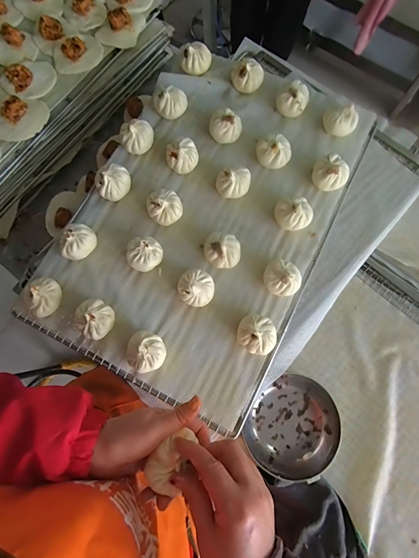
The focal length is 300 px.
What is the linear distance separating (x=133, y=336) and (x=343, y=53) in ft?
5.922

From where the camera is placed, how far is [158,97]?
52.2 cm

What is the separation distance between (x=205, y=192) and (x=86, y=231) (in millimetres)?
205

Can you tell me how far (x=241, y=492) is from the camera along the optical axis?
26.1 centimetres

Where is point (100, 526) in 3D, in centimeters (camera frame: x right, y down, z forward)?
(-8.6, 19.4, 23.9)

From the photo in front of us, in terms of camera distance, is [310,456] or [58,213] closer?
[310,456]

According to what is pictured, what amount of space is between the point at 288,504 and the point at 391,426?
0.208 metres

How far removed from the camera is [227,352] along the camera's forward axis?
45.4 centimetres

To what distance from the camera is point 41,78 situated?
61.6cm

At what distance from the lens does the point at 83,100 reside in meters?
0.633

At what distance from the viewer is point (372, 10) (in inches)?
45.89

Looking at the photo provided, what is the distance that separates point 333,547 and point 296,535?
0.057 m

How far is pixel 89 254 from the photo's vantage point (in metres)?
0.495

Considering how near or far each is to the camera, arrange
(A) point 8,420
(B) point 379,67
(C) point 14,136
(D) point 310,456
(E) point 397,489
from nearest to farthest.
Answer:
(A) point 8,420 < (D) point 310,456 < (E) point 397,489 < (C) point 14,136 < (B) point 379,67

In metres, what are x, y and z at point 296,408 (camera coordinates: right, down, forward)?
(0.141, 0.209, 0.492)

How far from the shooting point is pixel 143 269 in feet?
1.528

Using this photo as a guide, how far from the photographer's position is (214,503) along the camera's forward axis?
0.856 feet

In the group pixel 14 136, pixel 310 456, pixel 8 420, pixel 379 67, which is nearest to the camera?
pixel 8 420

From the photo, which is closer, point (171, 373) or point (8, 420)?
point (8, 420)

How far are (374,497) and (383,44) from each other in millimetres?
1821

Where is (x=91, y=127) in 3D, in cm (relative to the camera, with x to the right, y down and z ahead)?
(-26.4, -34.0, 67.9)

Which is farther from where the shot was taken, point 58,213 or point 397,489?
point 58,213

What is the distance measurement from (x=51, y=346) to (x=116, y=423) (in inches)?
47.78
